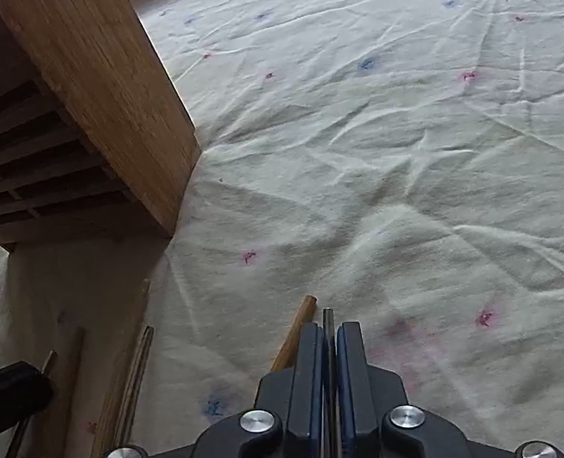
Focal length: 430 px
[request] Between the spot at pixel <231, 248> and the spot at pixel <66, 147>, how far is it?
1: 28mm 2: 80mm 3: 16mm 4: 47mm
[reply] 2
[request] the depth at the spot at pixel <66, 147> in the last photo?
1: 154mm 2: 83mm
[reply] 1
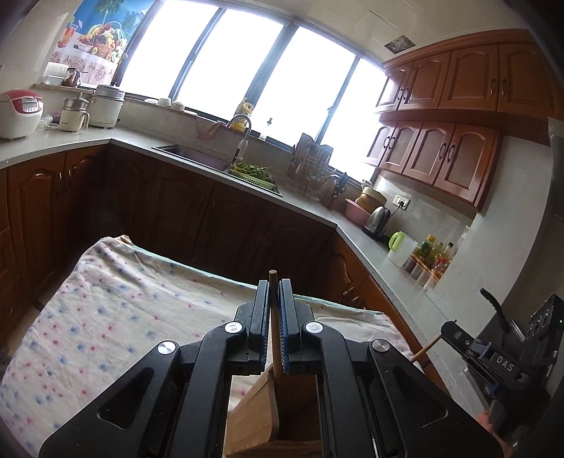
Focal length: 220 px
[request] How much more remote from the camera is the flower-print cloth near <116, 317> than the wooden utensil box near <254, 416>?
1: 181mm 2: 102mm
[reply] 2
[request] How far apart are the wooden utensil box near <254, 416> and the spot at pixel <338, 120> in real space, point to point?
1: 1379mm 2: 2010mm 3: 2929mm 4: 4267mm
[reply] 2
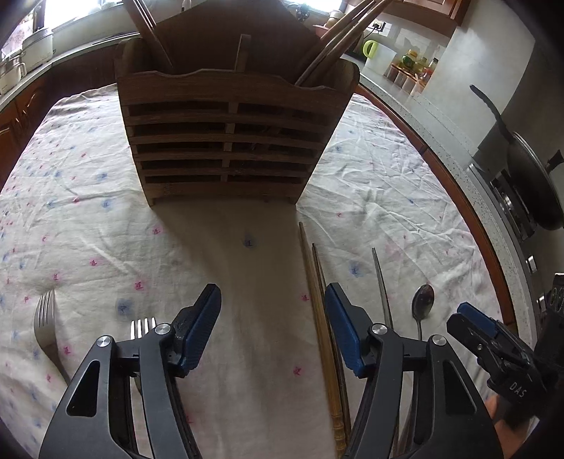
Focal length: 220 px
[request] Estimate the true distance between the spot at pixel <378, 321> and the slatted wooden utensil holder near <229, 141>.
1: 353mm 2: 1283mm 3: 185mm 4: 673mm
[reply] 3
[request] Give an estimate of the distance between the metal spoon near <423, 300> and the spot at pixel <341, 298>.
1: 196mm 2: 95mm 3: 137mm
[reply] 3
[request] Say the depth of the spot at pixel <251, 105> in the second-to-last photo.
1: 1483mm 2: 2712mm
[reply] 1
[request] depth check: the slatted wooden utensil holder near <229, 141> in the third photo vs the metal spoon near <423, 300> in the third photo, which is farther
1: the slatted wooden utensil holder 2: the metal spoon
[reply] 2
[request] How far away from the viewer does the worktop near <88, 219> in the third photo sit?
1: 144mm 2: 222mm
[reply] 1
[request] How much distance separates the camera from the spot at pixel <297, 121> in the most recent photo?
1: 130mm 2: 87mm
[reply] 1
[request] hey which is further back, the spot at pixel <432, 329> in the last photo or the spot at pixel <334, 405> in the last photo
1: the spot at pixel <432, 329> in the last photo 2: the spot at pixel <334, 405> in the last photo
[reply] 1
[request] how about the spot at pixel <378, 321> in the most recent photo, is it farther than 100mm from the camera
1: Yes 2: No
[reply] 1
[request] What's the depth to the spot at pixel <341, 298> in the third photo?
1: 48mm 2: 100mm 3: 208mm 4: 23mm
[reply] 2
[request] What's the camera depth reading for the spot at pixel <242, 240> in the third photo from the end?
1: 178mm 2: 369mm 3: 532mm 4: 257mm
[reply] 1
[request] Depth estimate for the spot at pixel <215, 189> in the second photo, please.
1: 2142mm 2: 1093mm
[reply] 2
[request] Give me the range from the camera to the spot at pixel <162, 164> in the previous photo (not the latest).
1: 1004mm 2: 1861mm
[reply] 1
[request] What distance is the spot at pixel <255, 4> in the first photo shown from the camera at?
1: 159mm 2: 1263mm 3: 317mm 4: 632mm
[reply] 3
